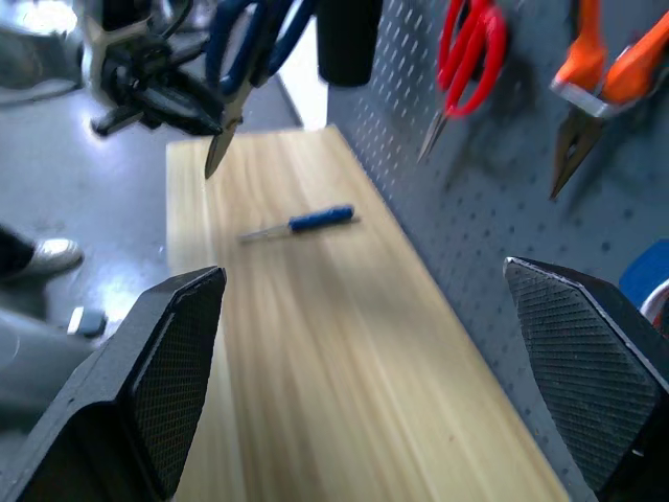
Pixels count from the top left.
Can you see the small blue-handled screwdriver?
Yes
